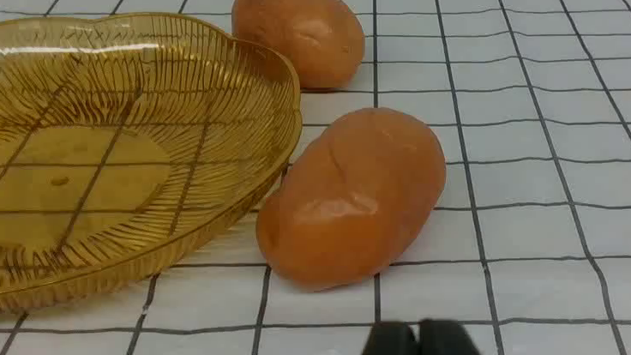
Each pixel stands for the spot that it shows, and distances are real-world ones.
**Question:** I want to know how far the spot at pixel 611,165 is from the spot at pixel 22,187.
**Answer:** 301 mm

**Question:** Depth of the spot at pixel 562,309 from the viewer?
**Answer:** 314 mm

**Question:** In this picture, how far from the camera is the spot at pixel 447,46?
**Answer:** 515 mm

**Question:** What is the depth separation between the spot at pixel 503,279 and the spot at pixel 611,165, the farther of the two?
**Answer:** 65 mm

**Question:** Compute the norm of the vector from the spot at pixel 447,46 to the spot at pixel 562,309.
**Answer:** 246 mm

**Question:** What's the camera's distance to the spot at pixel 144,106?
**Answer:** 466 mm

